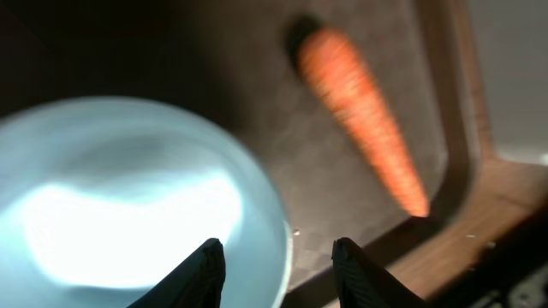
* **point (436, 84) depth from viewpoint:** 175 mm.
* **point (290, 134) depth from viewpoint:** 153 mm.
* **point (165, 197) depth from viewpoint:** 124 mm.
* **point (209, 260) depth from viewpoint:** 77 mm.
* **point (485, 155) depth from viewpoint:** 206 mm.
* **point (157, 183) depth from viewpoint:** 122 mm.
